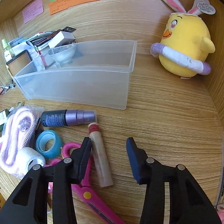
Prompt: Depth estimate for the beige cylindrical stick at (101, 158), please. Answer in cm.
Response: 11.5

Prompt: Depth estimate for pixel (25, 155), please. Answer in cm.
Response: 8.8

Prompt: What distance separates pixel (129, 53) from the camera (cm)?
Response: 23.3

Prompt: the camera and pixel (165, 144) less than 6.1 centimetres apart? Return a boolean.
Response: false

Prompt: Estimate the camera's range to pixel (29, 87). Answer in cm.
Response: 17.6

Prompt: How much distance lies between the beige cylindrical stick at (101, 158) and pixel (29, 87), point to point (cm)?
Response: 20.9

